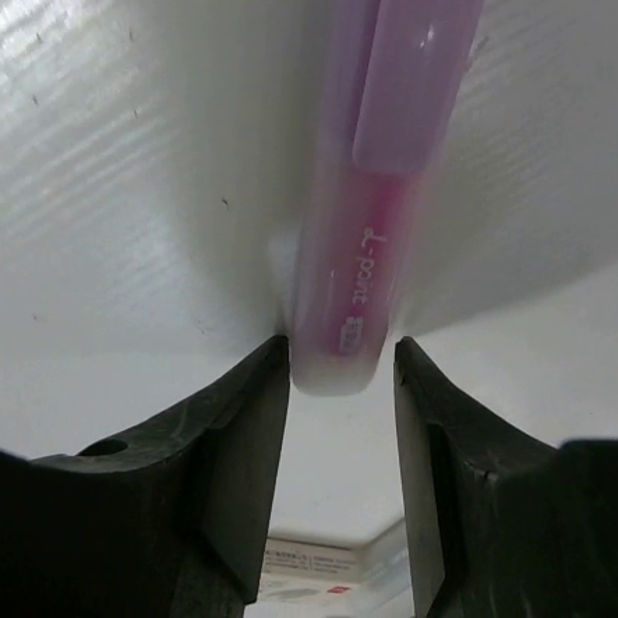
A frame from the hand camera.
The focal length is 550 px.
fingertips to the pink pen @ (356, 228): 0.048 m
